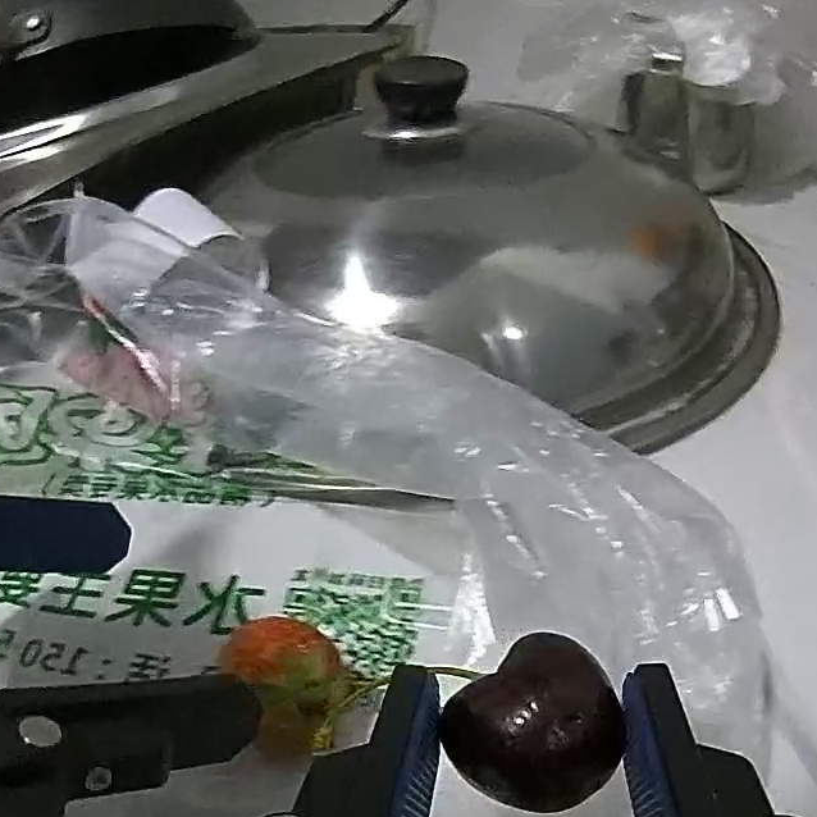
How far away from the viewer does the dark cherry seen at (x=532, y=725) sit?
~111 millimeters
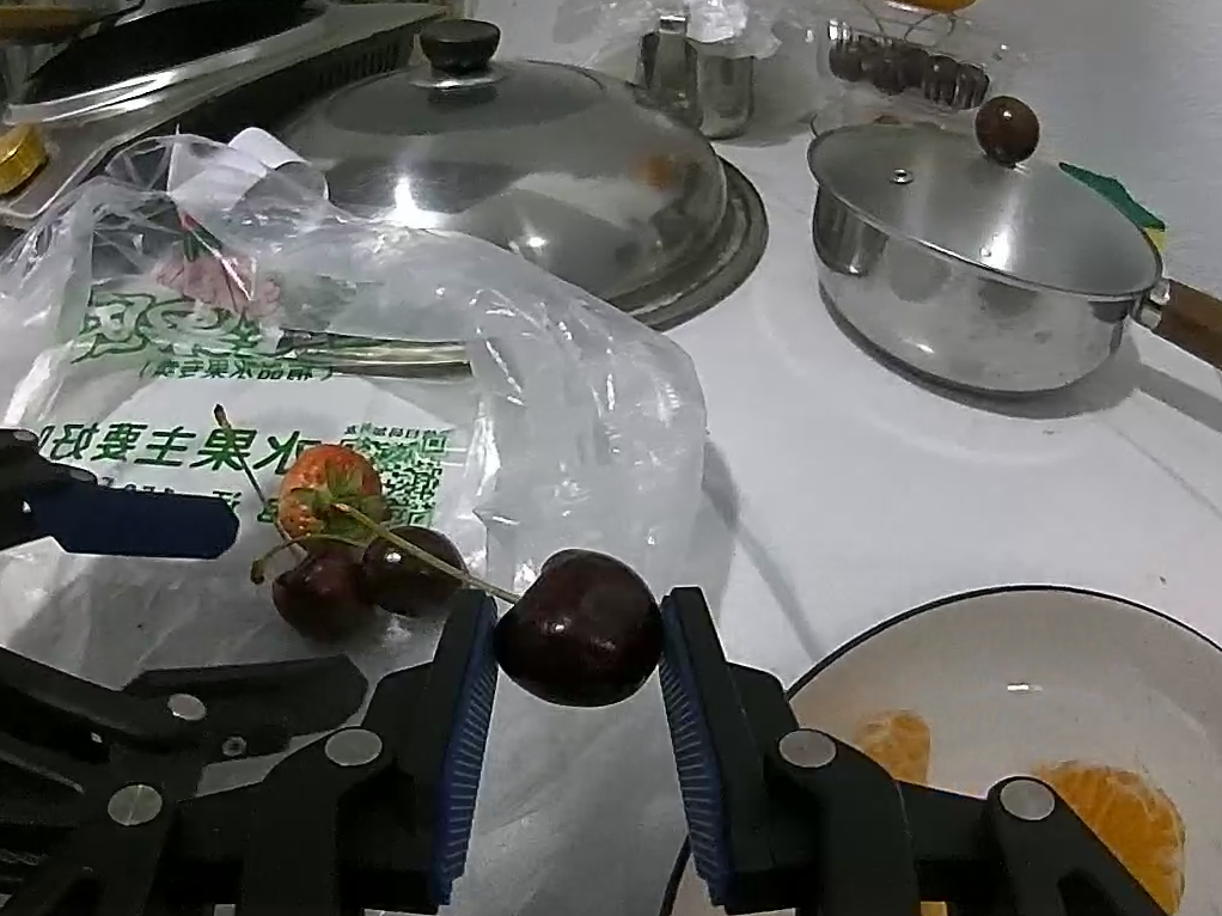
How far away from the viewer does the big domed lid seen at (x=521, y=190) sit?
~312 millimeters
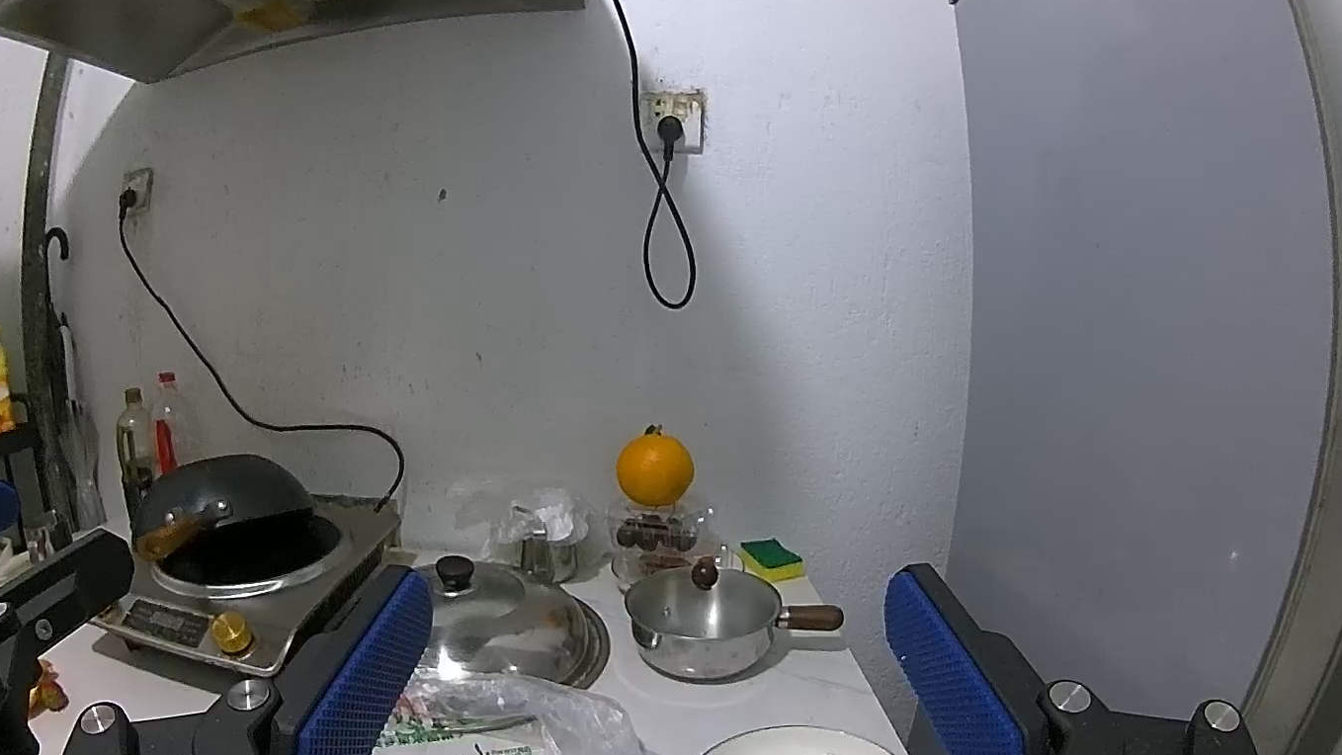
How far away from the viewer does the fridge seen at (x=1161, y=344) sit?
~346 millimeters
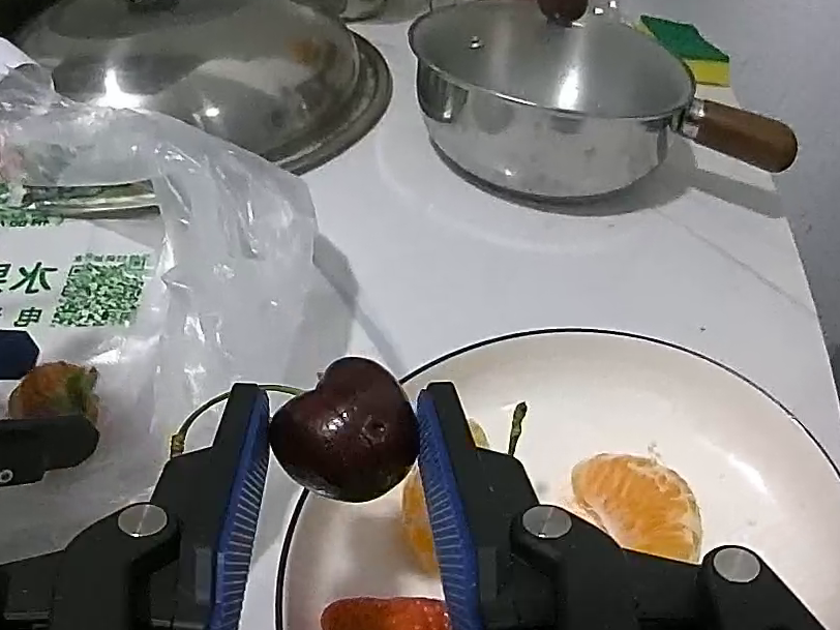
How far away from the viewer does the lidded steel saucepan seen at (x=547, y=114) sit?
~284 millimeters
